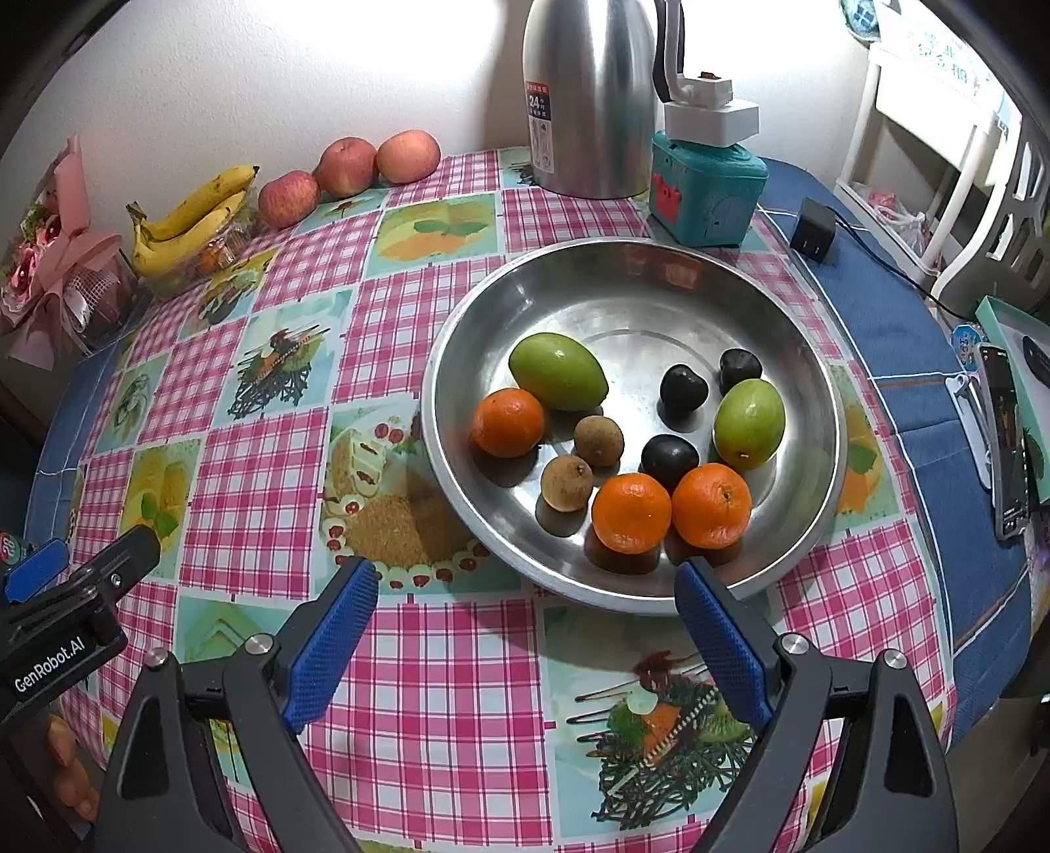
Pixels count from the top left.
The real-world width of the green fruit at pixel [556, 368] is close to 36 millimeters.
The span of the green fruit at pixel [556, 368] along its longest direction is 53 millimeters.
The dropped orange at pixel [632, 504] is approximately 36 millimeters in width.
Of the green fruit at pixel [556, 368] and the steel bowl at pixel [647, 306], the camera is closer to the green fruit.
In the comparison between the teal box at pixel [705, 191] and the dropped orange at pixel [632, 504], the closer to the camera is the dropped orange.
